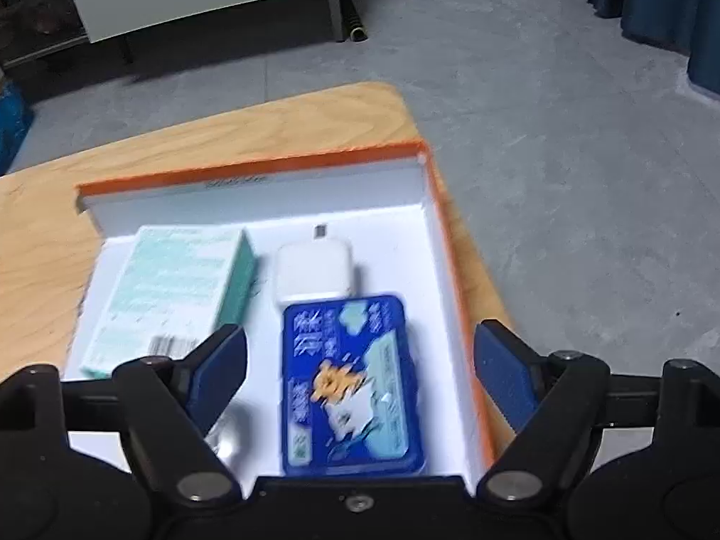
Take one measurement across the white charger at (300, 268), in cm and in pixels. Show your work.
True size ≈ 4.2 cm
Endpoints: (273, 275), (351, 257)
Apparent size = √((351 - 273)² + (275 - 257)²) = 80 px
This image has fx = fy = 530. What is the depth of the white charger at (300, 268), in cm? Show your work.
Distance from the camera = focal length · true size / apparent size = 530 · 4.2 / 80 = 27.8 cm
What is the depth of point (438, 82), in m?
1.155
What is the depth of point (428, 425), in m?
0.234
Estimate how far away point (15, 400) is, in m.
0.072
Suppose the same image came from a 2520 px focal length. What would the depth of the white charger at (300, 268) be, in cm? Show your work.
Distance from the camera = focal length · true size / apparent size = 2520 · 4.2 / 80 = 132.3 cm
